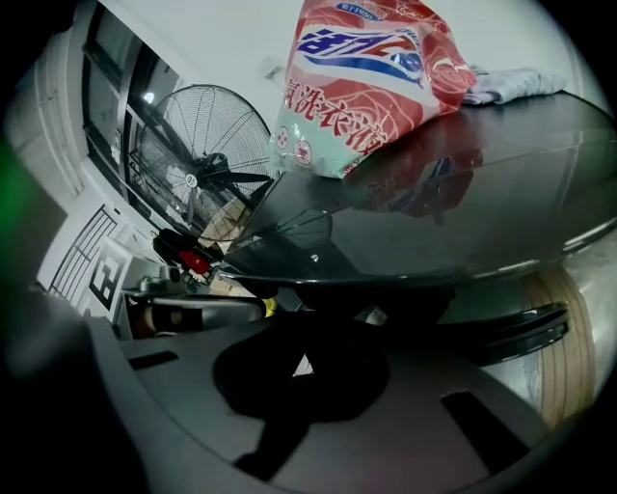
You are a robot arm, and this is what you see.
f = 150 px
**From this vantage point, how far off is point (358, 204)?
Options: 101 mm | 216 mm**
101 mm

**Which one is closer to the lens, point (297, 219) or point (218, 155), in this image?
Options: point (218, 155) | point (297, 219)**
point (297, 219)

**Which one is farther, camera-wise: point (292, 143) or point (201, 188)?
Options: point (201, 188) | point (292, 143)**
point (201, 188)

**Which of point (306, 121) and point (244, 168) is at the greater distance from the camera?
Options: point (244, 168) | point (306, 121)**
point (244, 168)

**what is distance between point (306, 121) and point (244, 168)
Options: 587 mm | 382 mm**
587 mm

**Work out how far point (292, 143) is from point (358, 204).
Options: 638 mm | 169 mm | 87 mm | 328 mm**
87 mm

